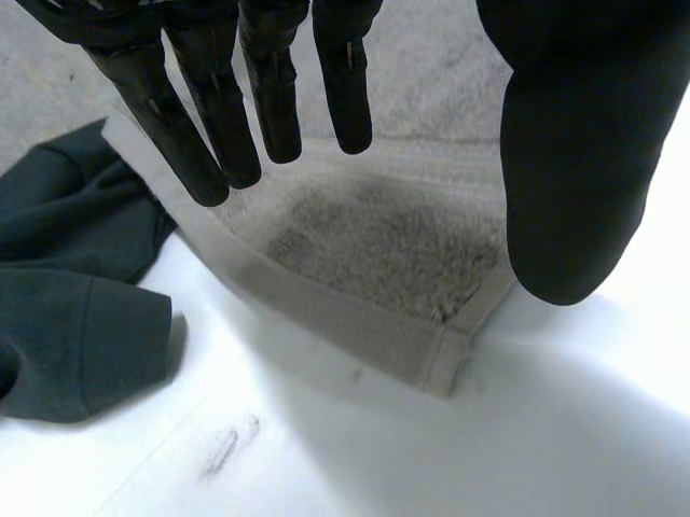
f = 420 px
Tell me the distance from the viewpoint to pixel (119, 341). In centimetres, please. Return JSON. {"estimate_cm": 17.4}
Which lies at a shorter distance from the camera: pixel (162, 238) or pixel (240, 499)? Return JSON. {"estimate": "pixel (240, 499)"}
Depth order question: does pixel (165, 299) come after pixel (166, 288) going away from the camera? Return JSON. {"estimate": false}
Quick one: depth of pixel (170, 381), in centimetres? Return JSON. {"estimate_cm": 17.8}
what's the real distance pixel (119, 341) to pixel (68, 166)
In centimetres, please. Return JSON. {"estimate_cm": 15.0}
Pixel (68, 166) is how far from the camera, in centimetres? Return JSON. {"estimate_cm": 26.1}
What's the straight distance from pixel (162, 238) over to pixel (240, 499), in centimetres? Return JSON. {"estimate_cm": 18.1}
